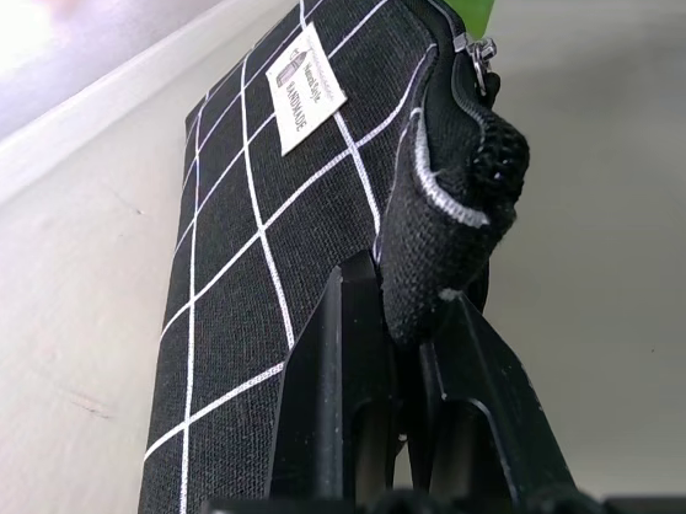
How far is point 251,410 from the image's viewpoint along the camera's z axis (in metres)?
0.119

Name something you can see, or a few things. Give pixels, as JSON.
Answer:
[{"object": "zipper", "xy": [480, 67]}]

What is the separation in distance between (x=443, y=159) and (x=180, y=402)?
0.368 ft

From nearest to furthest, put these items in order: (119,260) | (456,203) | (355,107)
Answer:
(456,203), (355,107), (119,260)

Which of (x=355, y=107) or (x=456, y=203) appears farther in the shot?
(x=355, y=107)

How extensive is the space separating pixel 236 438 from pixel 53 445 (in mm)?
78

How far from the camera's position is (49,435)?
157mm

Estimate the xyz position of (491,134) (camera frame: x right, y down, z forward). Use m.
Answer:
(0.019, -0.016, 0.063)

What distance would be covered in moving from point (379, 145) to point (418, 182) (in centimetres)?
6.2

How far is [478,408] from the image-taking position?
60 millimetres

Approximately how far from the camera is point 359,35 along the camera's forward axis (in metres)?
0.141

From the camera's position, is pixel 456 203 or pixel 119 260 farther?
pixel 119 260

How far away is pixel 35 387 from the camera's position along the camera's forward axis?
168mm

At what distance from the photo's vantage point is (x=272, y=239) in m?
0.141

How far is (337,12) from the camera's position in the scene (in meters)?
0.156

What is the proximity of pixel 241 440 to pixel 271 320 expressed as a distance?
0.030 m

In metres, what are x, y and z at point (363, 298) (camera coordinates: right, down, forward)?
(0.003, 0.006, 0.074)

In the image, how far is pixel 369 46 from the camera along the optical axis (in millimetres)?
136
